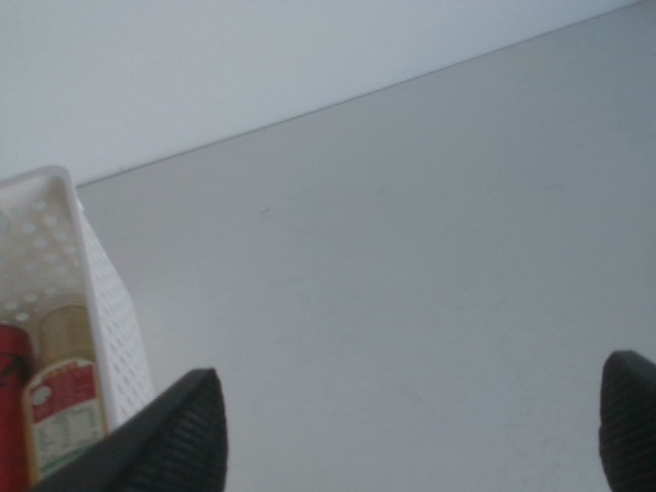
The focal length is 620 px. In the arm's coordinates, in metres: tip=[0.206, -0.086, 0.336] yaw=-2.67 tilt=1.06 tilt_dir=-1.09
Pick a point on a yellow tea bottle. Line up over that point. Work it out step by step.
Yellow tea bottle: at (64, 397)
Going straight down, the gripper lands: below the picture
Error right in the picture ≈ -0.237 m
Error up in the picture ≈ 0.141 m
Picture right, in the arm's axes = (cos(yaw), sin(yaw)) = (cos(-2.67), sin(-2.67)) = (-0.891, -0.454)
Picture up, in the arm's axes = (-sin(yaw), cos(yaw)) = (0.454, -0.891)
Move = error right * picture right + error up * picture up = -0.237 * (-0.891, -0.454) + 0.141 * (0.454, -0.891) = (0.275, -0.018) m
Goal = tip + move = (0.206, -0.086) + (0.275, -0.018) = (0.481, -0.104) m
Length of the move = sqrt(0.275^2 + (-0.018)^2) = 0.276 m
Lined up to begin with (within 0.02 m)? 0.276 >= 0.02, so no
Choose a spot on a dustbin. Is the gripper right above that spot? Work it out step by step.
Dustbin: at (97, 308)
Going straight down, the gripper lands: below the picture
Error right in the picture ≈ -0.183 m
Error up in the picture ≈ 0.153 m
Picture right, in the arm's axes = (cos(yaw), sin(yaw)) = (cos(-2.67), sin(-2.67)) = (-0.891, -0.454)
Picture up, in the arm's axes = (-sin(yaw), cos(yaw)) = (0.454, -0.891)
Move = error right * picture right + error up * picture up = -0.183 * (-0.891, -0.454) + 0.153 * (0.454, -0.891) = (0.233, -0.053) m
Goal = tip + move = (0.206, -0.086) + (0.233, -0.053) = (0.439, -0.139) m
Length of the move = sqrt(0.233^2 + (-0.053)^2) = 0.239 m
Lined up (within 0.02 m)? 0.239 >= 0.02, so no
